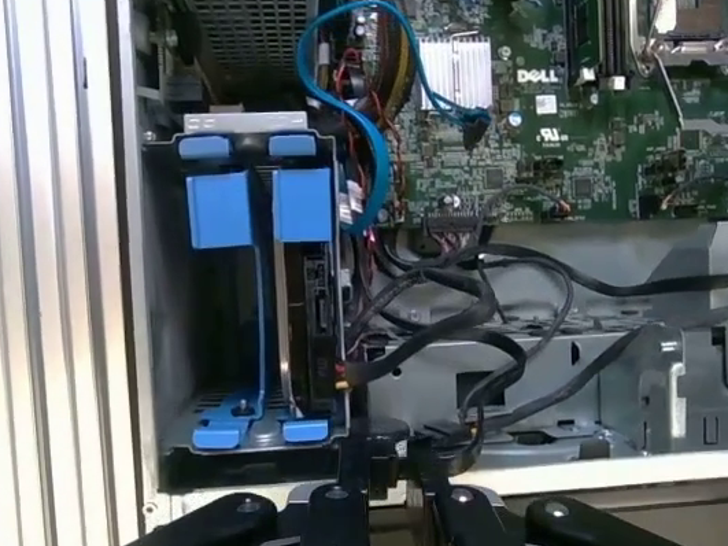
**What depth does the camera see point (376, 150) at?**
The depth is 24 centimetres.

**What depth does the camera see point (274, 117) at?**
The depth is 20 centimetres.

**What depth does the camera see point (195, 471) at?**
The depth is 19 centimetres.

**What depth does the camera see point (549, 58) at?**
The depth is 35 centimetres.

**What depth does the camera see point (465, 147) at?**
The depth is 34 centimetres.

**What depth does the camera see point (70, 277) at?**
The depth is 33 centimetres.

